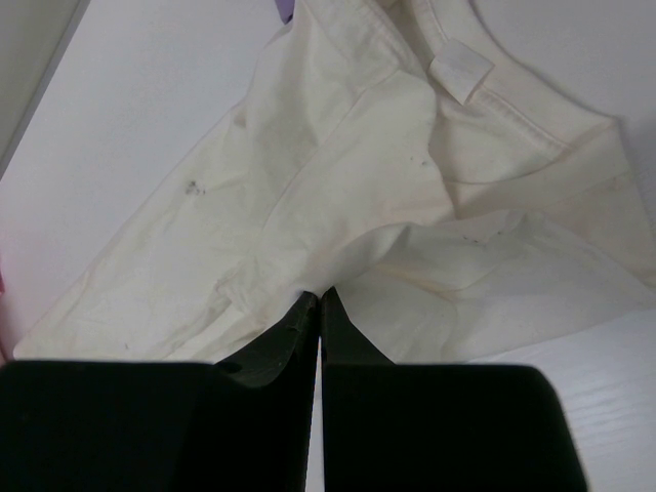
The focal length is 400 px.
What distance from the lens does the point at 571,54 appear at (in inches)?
7.95

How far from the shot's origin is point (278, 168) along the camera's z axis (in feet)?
0.951

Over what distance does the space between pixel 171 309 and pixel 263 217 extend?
152 millimetres

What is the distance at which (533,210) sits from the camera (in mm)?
212

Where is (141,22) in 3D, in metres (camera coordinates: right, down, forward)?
(-0.175, -0.198, 0.356)

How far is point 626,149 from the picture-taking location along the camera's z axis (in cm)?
19.5

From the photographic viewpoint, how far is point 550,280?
21.4 cm

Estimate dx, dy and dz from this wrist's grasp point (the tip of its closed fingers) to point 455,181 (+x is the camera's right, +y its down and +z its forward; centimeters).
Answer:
(7.6, -5.5, 8.8)

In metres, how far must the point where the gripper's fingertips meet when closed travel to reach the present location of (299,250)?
0.141

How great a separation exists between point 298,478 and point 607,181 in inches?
7.94

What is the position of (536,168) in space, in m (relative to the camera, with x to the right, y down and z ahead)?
(0.108, -0.040, 0.216)

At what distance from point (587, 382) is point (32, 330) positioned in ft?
2.090

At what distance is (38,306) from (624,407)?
24.76 inches

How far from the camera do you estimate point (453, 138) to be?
23.5 cm

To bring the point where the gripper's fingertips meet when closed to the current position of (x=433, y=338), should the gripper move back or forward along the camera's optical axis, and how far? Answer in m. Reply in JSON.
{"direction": "forward", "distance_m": 0.082}

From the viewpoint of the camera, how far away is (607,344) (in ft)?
0.687

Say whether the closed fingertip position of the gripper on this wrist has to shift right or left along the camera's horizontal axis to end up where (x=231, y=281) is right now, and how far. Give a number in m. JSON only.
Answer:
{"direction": "left", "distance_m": 0.082}

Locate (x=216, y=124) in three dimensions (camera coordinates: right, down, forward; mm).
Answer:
(-98, -96, 326)

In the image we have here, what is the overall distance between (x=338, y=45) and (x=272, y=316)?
0.650ft

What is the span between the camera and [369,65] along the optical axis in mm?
235

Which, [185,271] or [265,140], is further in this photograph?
[185,271]

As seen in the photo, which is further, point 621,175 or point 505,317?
point 505,317

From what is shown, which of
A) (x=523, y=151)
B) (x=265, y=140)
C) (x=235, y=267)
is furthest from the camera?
(x=235, y=267)

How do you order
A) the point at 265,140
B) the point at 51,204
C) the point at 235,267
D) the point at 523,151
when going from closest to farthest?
the point at 523,151, the point at 265,140, the point at 235,267, the point at 51,204

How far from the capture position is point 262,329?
12.82 inches

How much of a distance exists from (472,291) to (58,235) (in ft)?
1.569

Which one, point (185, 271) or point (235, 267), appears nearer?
point (235, 267)
